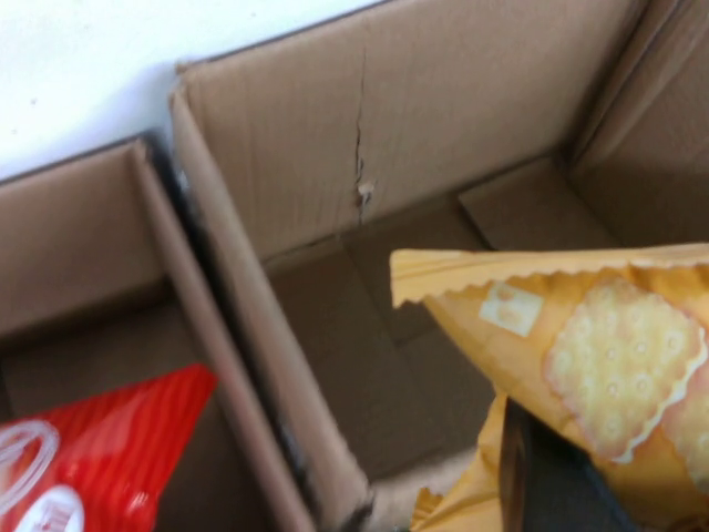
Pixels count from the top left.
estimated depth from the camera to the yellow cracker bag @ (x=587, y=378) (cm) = 8.1
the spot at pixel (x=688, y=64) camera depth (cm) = 35.7
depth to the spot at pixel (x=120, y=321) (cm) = 38.5
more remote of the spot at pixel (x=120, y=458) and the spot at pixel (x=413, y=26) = spot at pixel (x=413, y=26)
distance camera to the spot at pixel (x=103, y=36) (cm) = 24.8
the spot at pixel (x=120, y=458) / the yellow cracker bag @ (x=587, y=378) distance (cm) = 20.4
